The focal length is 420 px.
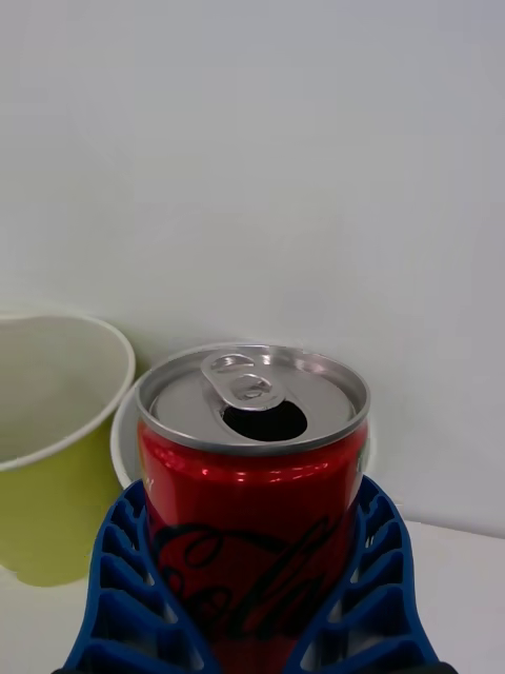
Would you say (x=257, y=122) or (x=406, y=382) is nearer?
(x=257, y=122)

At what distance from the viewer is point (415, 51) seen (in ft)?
0.87

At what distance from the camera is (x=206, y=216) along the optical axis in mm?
351

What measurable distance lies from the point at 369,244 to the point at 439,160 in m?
0.07

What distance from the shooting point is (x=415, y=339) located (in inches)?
14.34

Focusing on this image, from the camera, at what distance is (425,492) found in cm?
48.2

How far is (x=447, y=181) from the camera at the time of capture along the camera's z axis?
0.961 feet

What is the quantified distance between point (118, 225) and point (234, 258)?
0.372 feet

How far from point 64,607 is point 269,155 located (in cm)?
47.8

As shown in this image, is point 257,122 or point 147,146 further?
point 147,146

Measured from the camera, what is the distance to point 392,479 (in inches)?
19.00

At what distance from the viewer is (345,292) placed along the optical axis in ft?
1.16

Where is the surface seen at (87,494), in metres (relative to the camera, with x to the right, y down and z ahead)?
(-0.143, 0.138, 0.367)

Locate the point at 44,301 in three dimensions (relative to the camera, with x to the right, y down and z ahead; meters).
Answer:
(-0.222, -0.042, 0.448)

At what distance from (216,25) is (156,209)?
14.2cm

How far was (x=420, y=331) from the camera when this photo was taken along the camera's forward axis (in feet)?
1.18

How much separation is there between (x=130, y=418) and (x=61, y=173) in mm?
226

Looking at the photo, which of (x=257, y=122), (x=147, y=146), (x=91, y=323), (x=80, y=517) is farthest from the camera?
(x=91, y=323)

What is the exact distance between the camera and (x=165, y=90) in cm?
31.2

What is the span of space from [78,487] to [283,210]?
29.0 cm

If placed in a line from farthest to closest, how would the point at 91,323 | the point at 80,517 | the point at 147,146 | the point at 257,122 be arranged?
the point at 91,323 > the point at 80,517 > the point at 147,146 > the point at 257,122

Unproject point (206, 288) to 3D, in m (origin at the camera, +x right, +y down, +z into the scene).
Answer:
(-0.038, -0.048, 0.385)

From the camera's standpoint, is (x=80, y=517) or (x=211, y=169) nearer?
(x=211, y=169)
